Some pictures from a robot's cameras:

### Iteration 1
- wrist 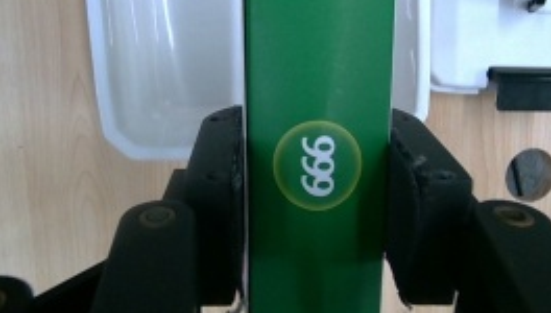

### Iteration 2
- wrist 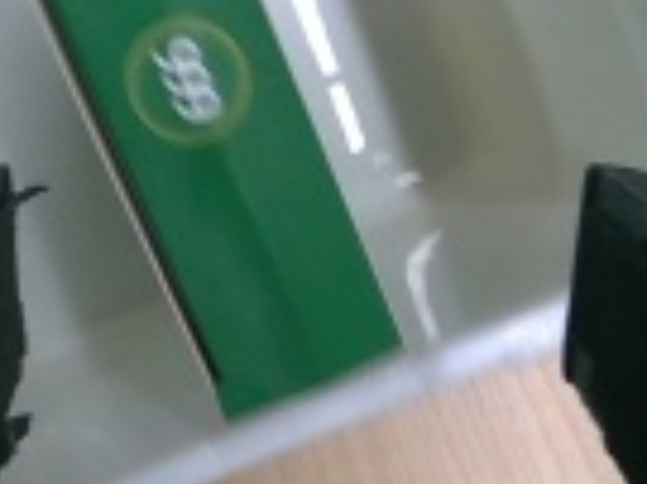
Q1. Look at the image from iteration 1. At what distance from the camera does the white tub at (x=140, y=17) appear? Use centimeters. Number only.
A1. 33.8

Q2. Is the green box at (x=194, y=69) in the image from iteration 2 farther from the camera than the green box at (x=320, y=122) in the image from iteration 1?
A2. yes

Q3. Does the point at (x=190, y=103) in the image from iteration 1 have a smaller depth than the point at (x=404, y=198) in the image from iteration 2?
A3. no

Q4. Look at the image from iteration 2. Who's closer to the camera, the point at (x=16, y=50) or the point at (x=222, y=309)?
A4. point at (x=222, y=309)

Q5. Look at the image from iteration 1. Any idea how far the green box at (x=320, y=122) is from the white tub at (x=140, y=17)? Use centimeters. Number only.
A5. 29.5

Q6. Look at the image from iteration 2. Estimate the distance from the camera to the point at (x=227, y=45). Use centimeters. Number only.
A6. 13.8

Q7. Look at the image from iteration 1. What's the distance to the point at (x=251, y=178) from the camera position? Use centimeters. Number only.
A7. 8.8

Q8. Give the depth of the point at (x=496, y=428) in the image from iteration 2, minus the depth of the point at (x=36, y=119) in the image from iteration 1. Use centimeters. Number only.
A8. -5.1

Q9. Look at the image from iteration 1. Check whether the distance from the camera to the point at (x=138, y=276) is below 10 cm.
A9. yes

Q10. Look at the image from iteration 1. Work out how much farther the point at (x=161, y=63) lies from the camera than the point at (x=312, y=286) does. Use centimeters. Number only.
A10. 25.8

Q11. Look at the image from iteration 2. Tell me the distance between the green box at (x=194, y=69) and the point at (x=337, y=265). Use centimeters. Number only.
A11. 3.3

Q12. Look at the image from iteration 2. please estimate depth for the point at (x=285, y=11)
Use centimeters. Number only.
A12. 27.8

